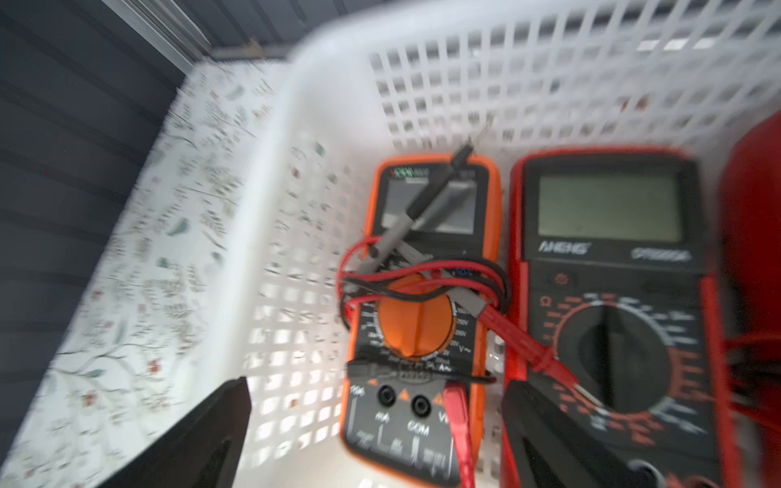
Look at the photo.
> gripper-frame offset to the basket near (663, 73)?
Right 14.0 centimeters, up 9.6 centimeters, forward 9.5 centimeters.
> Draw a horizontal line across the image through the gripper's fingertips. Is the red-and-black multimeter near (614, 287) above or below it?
Above.
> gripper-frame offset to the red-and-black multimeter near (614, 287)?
Right 11.5 centimeters, up 0.8 centimeters, forward 5.0 centimeters.
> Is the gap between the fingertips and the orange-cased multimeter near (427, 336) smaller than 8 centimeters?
Yes.
